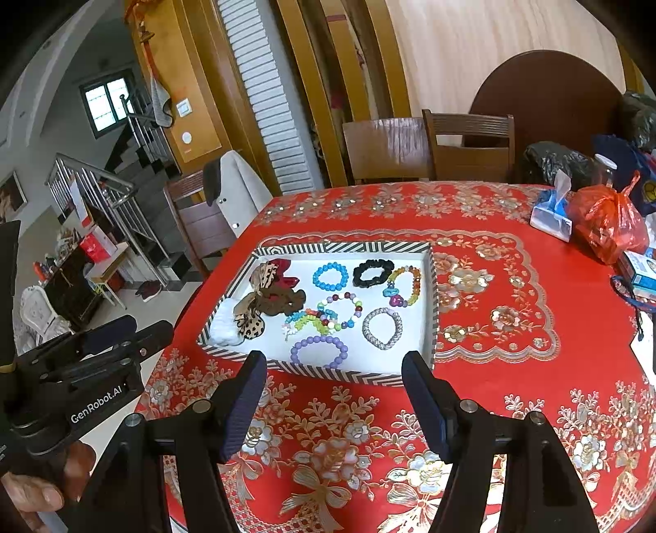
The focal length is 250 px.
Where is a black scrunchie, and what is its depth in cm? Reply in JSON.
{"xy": [372, 263], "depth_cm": 40.4}
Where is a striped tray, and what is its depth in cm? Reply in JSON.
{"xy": [397, 250], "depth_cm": 39.9}
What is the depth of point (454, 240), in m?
0.42
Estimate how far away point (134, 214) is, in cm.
164.7
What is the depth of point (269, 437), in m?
0.26
